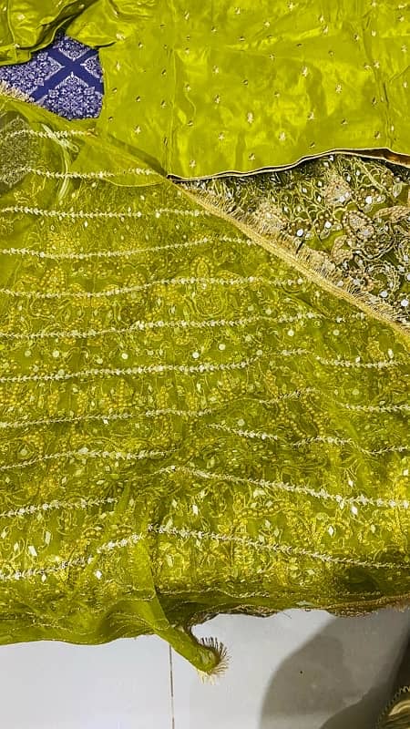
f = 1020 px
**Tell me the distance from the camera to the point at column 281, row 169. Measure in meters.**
Approximately 1.31 m.

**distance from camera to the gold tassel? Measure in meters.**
Roughly 1.32 m.

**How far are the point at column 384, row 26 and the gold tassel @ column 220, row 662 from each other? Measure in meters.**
0.84 m or so.

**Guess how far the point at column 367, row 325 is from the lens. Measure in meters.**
Approximately 1.29 m.

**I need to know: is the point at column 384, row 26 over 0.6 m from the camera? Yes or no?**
Yes.

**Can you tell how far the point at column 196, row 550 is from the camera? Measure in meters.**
1.17 m, roughly.

